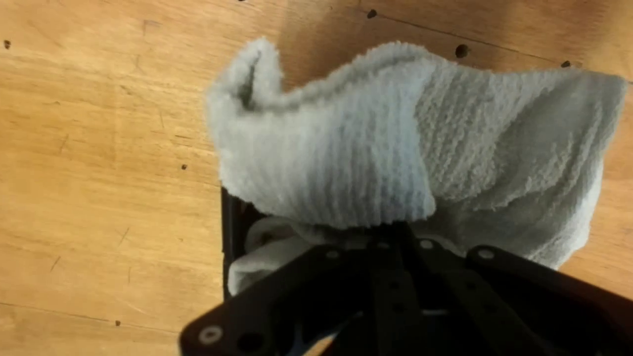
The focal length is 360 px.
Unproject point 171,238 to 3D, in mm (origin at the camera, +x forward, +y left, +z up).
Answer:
(307, 124, -49)

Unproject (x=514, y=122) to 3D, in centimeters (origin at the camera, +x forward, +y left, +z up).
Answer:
(13.9, -7.5, 2.2)

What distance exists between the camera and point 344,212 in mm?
135

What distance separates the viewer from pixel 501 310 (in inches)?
3.47

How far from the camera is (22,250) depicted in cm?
31.0

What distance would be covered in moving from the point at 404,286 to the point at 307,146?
0.056 meters

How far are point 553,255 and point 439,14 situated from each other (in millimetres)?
178

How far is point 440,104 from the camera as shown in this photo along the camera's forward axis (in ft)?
0.435

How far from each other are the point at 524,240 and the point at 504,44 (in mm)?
170

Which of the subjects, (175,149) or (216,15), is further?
(175,149)

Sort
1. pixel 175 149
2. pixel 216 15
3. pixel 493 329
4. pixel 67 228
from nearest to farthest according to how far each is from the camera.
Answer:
pixel 493 329 → pixel 216 15 → pixel 175 149 → pixel 67 228

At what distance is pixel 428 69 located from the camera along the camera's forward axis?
12.8cm

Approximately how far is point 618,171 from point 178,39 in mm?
353

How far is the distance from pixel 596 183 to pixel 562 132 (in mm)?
26

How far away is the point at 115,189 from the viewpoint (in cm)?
29.2

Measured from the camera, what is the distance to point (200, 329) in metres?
0.087

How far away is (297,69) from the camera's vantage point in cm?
26.2

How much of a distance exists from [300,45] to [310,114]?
15.1 centimetres

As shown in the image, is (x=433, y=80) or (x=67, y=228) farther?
(x=67, y=228)

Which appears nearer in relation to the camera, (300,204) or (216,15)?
(300,204)

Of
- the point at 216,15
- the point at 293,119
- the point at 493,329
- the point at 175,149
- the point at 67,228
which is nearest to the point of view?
the point at 493,329

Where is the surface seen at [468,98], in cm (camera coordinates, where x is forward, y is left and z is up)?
(13.3, -5.5, 3.0)

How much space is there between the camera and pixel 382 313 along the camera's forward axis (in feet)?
0.284
